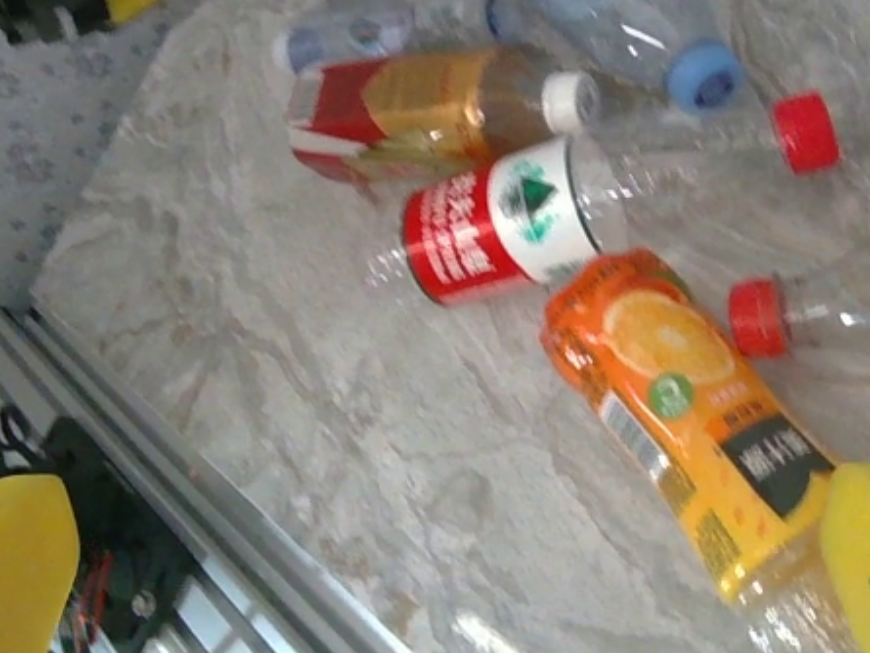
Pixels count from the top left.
Q1. Is `depth(the amber tea bottle at (x=421, y=108)) - depth(the orange-labelled bottle at (x=691, y=411))` negative or positive?
A1. Positive

Q2. Slicing the image top to bottom at a point between the orange-labelled bottle at (x=691, y=411) and the red-and-green-labelled bottle at (x=497, y=219), would the red-and-green-labelled bottle at (x=497, y=219) be in the right or left half?
A2. Left

Q3. Does dragging the orange-labelled bottle at (x=691, y=411) rightward take it away from the middle of the image?
A3. Yes

Q4. If the lens is focused on the amber tea bottle at (x=421, y=108), should I tell the photographer to turn the focus farther or nearer to sharpen the orange-labelled bottle at (x=691, y=411)?
A4. Nearer

Q5. If the image is revealed gradually from the bottom up, which of the red-and-green-labelled bottle at (x=497, y=219) or the amber tea bottle at (x=421, y=108) appears first?
A5. The red-and-green-labelled bottle

